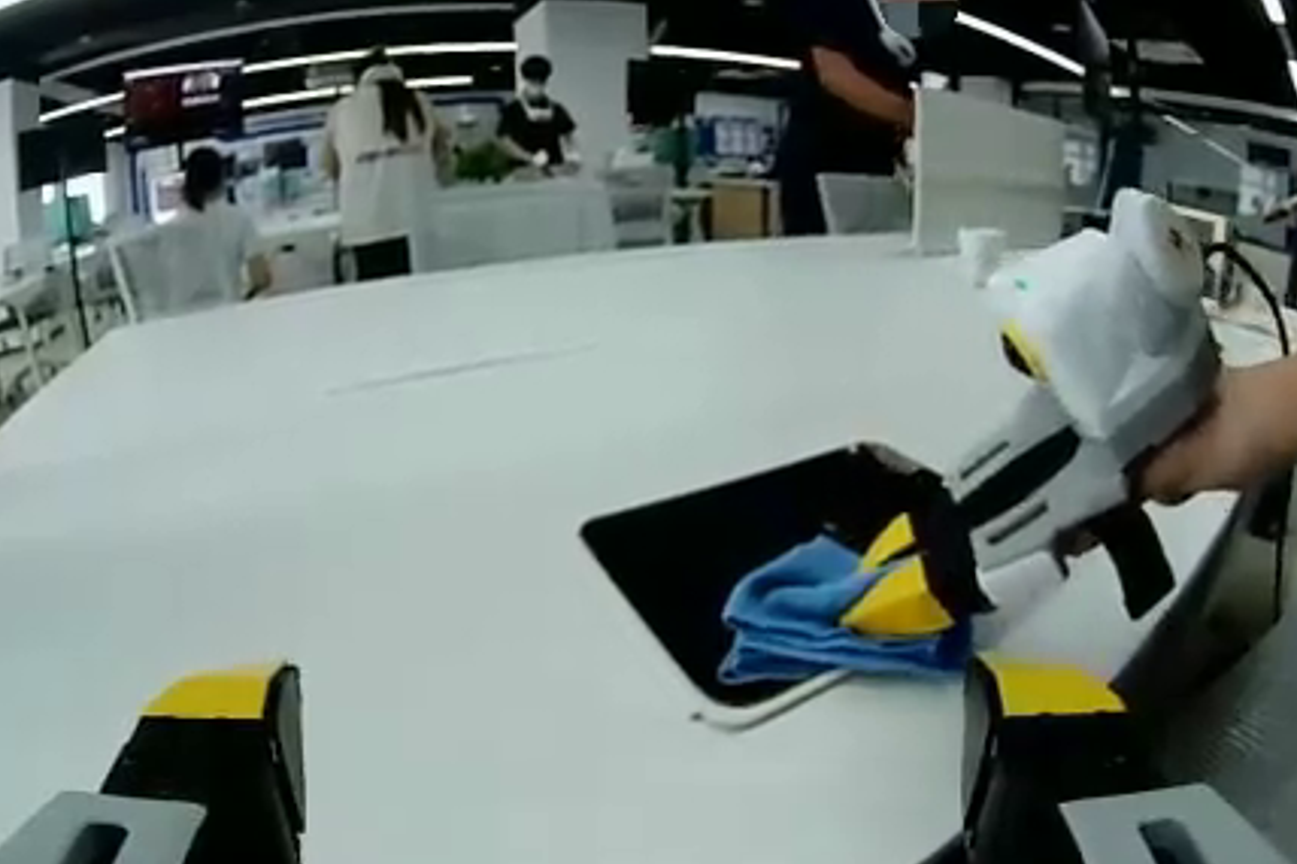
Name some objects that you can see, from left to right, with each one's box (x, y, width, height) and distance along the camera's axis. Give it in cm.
1. gray mesh chair: [109, 221, 133, 100]; 176.7 cm
2. computer monitor: [124, 61, 118, 85]; 223.0 cm
3. green potted plant: [455, 139, 63, 46]; 344.3 cm
4. black tablet: [582, 446, 357, 260]; 32.3 cm
5. gray mesh chair: [603, 164, 73, 85]; 349.3 cm
6. computer monitor: [627, 58, 76, 69]; 432.1 cm
7. gray mesh chair: [815, 173, 97, 63]; 165.9 cm
8. white cup: [958, 227, 48, 61]; 104.5 cm
9. computer monitor: [1076, 0, 39, 127]; 151.2 cm

